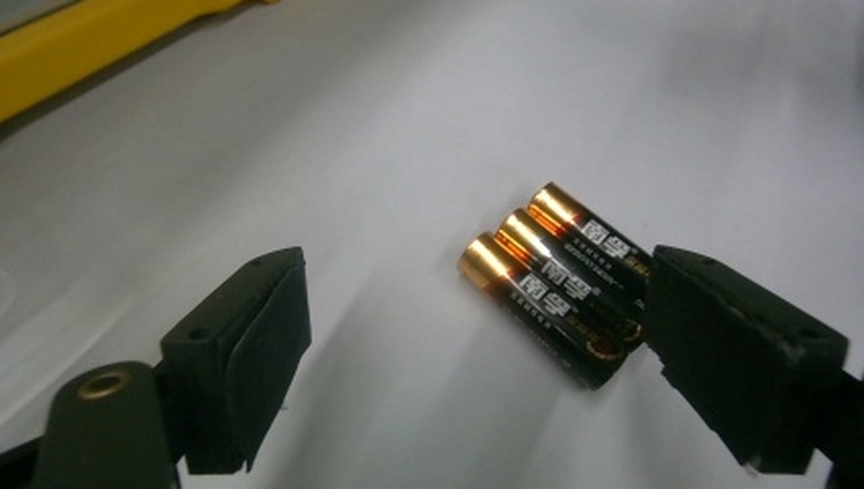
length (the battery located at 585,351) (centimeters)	5
